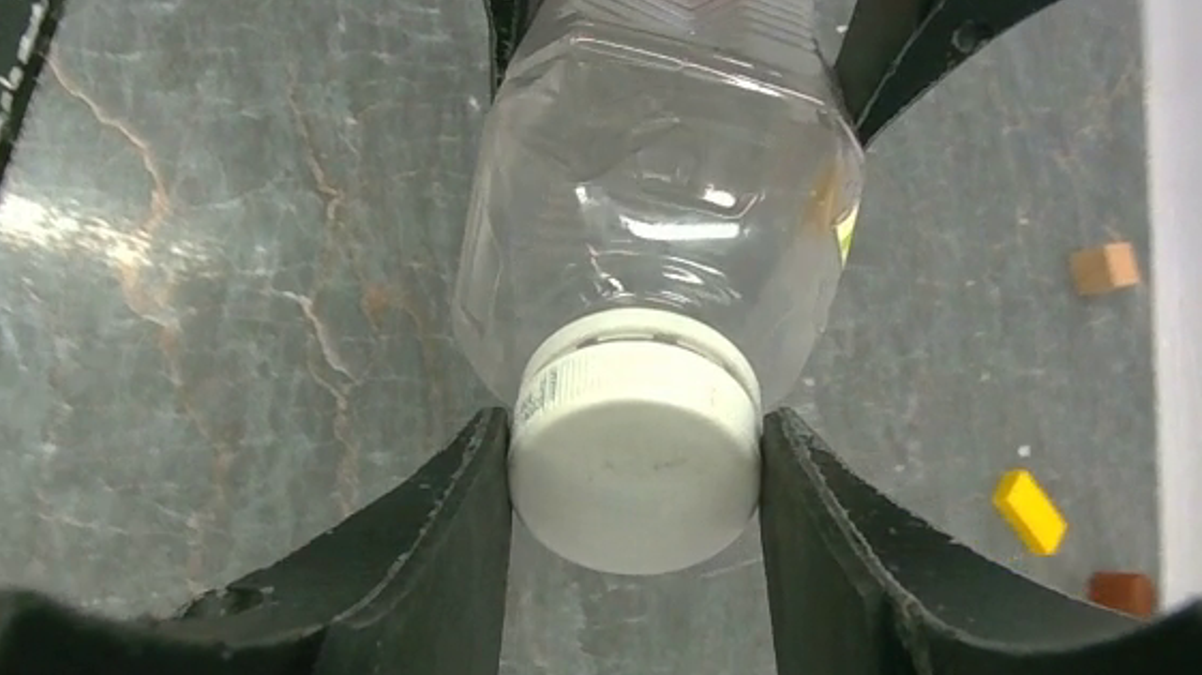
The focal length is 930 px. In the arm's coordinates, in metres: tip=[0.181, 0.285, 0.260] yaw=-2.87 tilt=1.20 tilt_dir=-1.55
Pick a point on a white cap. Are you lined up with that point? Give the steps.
White cap: at (637, 408)
Where the gripper would land if lowered straight down: (639, 424)
Error right in the image ≈ -0.006 m
Error up in the image ≈ 0.001 m
Image right, in the arm's axes = (cos(yaw), sin(yaw)) = (cos(-2.87), sin(-2.87)) = (-0.963, -0.268)
Image up, in the arm's axes = (-sin(yaw), cos(yaw)) = (0.268, -0.963)
Move = error right × image right + error up × image up = -0.006 × (-0.963, -0.268) + 0.001 × (0.268, -0.963) = (0.006, 0.001) m
Goal = tip + move = (0.181, 0.285) + (0.006, 0.001) = (0.187, 0.286) m
Distance to move = √(0.006² + 0.001²) = 0.006 m
Lined up (within 0.02 m)? 0.006 < 0.02, so yes
